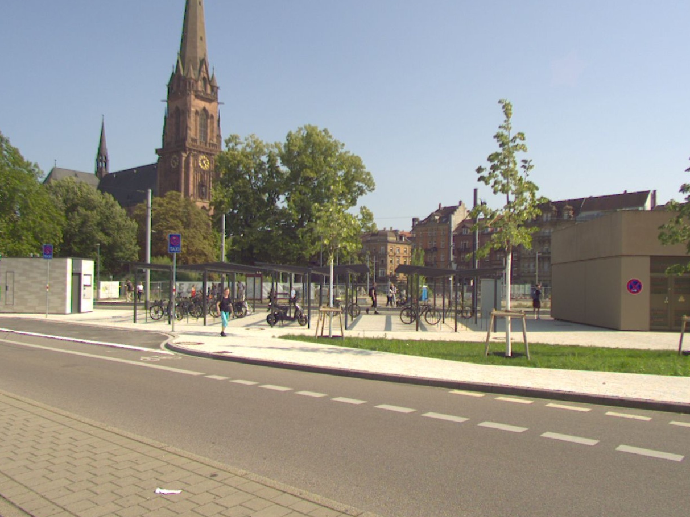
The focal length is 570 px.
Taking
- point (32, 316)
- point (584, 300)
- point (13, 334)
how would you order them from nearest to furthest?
point (13, 334), point (584, 300), point (32, 316)

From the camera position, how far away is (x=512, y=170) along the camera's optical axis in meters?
13.1

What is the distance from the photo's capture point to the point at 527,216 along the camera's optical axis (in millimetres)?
13082

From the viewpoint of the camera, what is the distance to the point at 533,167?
44.3ft

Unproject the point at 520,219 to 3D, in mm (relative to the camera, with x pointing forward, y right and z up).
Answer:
(13239, 3999, 878)

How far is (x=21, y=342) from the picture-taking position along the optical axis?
14879 millimetres

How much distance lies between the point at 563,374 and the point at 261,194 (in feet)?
215

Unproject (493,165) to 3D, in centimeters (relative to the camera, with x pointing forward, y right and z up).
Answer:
(1343, 344, 211)

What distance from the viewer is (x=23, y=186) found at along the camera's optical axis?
221ft

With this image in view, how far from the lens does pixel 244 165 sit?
68939 millimetres

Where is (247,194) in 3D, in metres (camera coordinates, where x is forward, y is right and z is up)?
(68.73, -11.90, 7.62)

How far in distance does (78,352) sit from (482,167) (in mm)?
10349

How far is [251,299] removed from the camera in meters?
44.3

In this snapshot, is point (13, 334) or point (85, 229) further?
point (85, 229)

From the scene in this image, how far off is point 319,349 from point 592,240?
16135 millimetres

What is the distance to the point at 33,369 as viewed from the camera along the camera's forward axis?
9580 millimetres

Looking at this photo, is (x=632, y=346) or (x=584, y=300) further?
(x=584, y=300)

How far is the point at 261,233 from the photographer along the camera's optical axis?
65100mm

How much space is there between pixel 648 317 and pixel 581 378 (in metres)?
14.2

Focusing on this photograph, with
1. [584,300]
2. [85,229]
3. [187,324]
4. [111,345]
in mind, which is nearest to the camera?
[111,345]

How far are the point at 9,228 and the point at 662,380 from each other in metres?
73.7

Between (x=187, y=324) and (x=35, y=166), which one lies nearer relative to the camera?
(x=187, y=324)

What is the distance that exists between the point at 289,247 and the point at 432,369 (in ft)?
179
